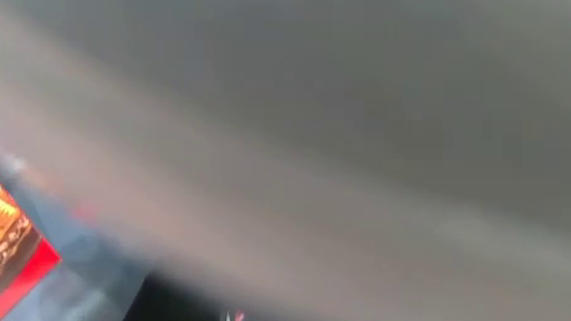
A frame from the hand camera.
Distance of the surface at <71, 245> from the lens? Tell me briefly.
The depth is 10 inches.
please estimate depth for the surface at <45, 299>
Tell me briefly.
I'd say 9 inches.
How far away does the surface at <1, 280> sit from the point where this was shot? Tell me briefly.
8 inches or so.
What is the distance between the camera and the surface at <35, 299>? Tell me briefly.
Around 9 inches.
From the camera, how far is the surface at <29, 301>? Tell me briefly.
9 inches.
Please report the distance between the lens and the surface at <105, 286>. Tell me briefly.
About 10 inches from the camera.
